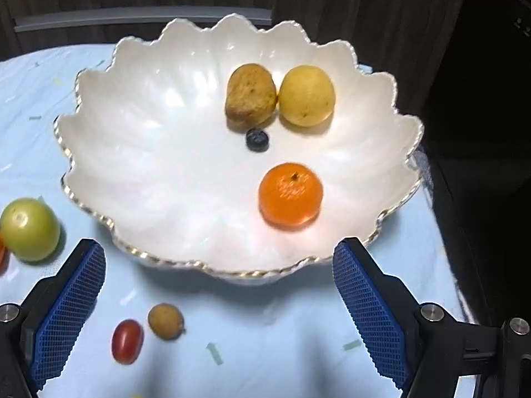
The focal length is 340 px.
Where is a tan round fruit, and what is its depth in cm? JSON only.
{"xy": [307, 98], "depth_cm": 28.8}
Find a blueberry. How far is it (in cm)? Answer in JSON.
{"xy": [258, 140], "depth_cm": 29.3}
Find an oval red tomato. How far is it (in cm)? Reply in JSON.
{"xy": [128, 336], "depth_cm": 18.4}
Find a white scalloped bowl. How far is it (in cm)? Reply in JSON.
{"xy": [159, 168], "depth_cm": 28.7}
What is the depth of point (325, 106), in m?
0.290
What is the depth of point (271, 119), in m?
0.328
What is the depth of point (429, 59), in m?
0.669
